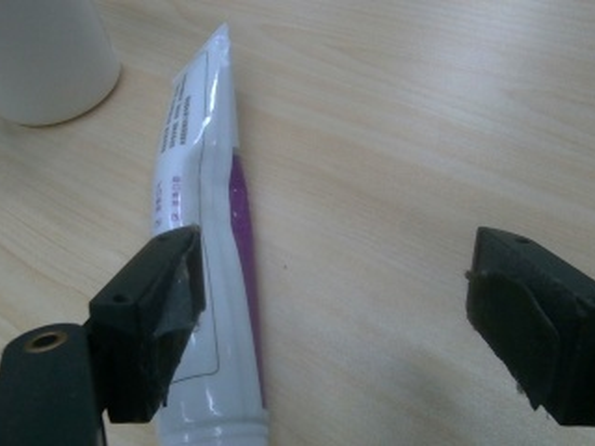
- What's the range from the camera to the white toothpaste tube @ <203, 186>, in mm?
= 143
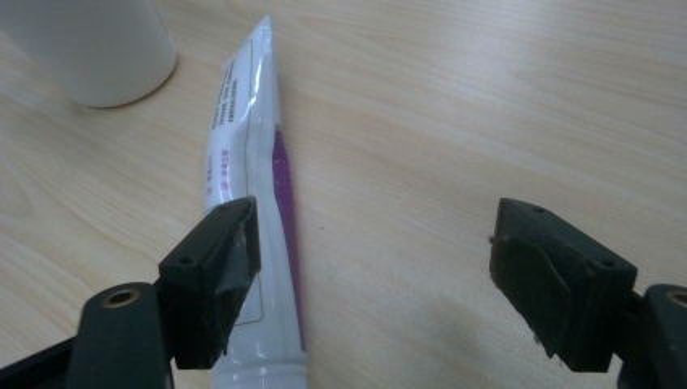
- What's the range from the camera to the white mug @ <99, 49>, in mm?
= 176
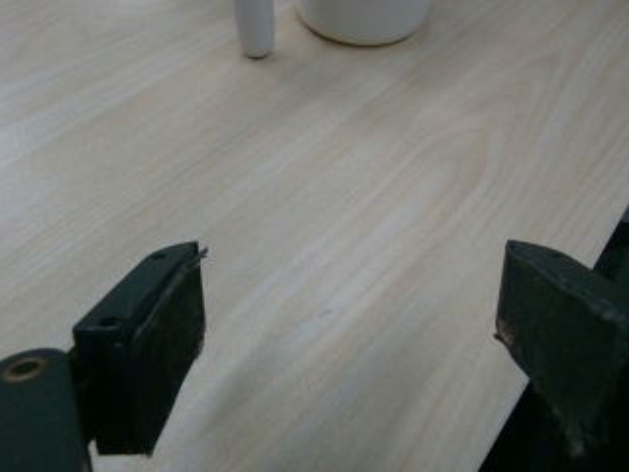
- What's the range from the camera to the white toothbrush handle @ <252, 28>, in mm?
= 194
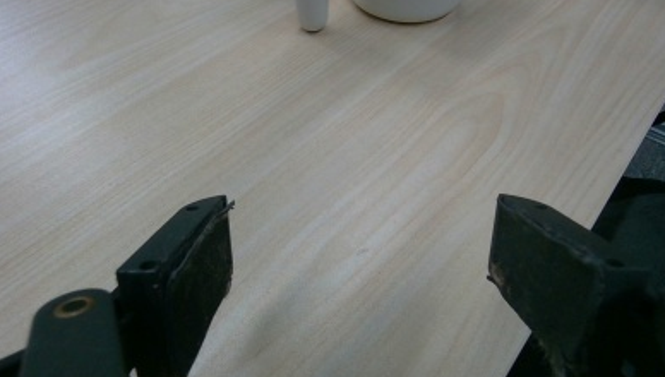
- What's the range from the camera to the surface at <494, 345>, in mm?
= 118
